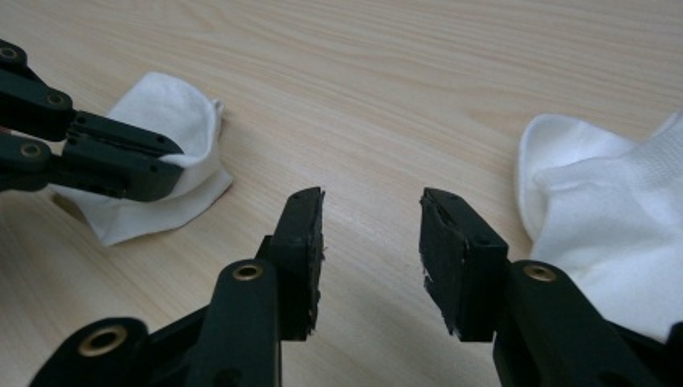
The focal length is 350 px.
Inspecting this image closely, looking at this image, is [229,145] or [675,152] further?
[229,145]

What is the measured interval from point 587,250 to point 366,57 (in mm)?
166

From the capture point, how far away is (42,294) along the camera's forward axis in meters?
0.153

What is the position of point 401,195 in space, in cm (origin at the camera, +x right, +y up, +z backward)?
(2.8, -0.1, -16.2)

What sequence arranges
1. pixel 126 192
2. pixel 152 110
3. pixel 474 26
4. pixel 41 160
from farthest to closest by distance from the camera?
pixel 474 26, pixel 152 110, pixel 126 192, pixel 41 160

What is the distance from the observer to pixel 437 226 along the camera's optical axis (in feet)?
0.280

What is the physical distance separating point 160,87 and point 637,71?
0.261 metres

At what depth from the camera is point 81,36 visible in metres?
0.285

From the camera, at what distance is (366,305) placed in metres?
0.135

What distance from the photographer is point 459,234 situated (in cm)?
7.4

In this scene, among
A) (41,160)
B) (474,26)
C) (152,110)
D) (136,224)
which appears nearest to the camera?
(41,160)

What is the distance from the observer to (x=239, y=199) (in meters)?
0.171

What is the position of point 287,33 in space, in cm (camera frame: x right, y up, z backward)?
(-3.9, 11.6, -25.4)

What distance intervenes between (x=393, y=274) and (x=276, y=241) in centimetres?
8.1

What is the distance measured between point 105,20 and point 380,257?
0.319 meters

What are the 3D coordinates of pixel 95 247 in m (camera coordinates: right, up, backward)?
(-0.116, -0.026, -0.164)

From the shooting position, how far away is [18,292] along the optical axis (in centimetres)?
15.5

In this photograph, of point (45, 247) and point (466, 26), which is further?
point (466, 26)

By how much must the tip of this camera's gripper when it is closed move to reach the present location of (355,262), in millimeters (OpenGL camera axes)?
(-3, -22, -33)

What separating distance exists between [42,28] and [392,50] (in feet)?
1.000

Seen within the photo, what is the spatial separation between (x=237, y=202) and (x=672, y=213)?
0.580ft

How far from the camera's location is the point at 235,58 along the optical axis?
0.793ft

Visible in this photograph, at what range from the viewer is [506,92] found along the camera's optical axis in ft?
0.639

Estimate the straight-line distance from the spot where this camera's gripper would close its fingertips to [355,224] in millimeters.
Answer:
45

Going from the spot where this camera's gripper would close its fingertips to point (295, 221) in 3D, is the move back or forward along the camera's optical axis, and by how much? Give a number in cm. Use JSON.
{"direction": "back", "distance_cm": 3.4}

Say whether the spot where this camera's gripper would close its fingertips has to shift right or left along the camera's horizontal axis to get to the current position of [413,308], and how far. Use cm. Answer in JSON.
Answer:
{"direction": "right", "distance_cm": 1.9}

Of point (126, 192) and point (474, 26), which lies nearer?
point (126, 192)
